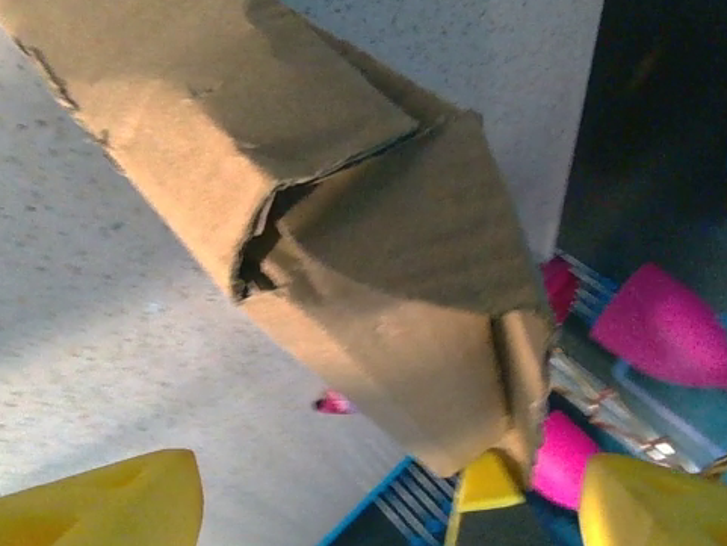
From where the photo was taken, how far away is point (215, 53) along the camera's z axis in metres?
0.126

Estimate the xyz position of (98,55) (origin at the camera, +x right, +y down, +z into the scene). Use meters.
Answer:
(-0.062, -0.051, 0.139)

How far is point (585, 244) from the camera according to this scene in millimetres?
723

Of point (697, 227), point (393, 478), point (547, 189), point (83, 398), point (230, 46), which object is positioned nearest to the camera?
point (230, 46)

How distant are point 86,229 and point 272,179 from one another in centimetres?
19.8

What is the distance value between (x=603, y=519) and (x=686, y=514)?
0.057ft

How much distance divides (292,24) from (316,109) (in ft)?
0.093

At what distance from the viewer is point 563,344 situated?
952mm

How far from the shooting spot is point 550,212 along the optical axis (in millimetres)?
688

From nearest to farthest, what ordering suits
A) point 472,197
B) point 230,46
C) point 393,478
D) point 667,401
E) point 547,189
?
point 472,197, point 230,46, point 547,189, point 667,401, point 393,478

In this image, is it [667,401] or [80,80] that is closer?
[80,80]

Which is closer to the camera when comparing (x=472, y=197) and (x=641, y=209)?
(x=472, y=197)

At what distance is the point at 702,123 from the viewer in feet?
1.578

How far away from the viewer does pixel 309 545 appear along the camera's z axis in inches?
32.38

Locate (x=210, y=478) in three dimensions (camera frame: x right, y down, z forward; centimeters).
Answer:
(-12.8, 17.3, 50.0)

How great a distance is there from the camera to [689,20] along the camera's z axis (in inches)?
16.86

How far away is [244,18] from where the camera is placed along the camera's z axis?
5.15 inches

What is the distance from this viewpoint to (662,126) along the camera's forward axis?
0.512 meters

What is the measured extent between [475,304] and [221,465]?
0.452 m

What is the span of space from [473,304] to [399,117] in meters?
0.042

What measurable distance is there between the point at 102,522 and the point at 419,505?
3.039ft

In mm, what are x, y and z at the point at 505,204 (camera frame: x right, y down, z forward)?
(25, -12, 105)

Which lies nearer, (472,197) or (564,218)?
(472,197)
